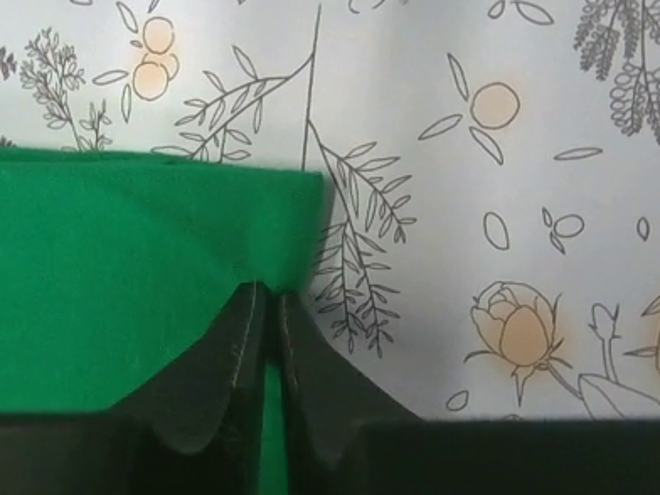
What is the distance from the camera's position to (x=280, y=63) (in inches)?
5.59

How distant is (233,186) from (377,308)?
0.042 metres

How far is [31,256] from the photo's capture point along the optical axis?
149mm

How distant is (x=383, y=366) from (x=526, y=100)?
65 millimetres

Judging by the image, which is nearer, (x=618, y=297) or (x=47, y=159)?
(x=618, y=297)

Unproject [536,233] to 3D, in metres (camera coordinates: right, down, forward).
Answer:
(0.042, -0.003, 0.138)

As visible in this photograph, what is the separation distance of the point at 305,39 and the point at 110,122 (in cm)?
5.2

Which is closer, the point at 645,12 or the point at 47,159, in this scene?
the point at 645,12

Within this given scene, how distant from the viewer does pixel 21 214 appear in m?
0.146

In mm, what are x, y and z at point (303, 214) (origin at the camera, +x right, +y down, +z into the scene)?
(-6, -7, 143)

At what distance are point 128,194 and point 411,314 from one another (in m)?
0.068

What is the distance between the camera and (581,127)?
0.431 ft

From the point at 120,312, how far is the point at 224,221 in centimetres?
3.4

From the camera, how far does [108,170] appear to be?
0.142 metres

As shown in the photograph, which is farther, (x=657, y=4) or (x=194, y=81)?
(x=194, y=81)

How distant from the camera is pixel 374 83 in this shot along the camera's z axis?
13.8cm

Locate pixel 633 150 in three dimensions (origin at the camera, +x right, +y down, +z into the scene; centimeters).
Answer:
(5.8, -1.9, 13.0)

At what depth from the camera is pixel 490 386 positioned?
148 millimetres

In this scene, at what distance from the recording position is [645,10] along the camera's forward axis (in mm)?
124

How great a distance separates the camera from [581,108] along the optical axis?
0.131 meters

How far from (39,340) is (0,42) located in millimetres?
75
